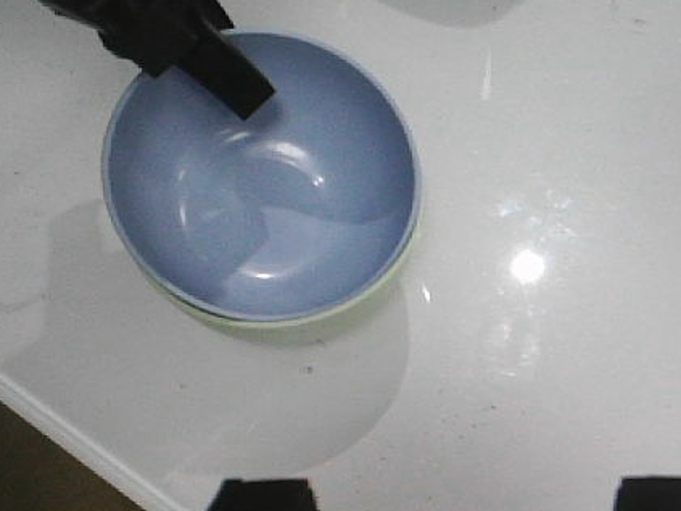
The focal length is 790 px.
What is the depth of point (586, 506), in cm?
35.7
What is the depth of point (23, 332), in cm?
39.4
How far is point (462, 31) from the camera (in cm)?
50.0
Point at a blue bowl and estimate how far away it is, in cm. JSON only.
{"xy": [271, 216], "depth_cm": 40.1}
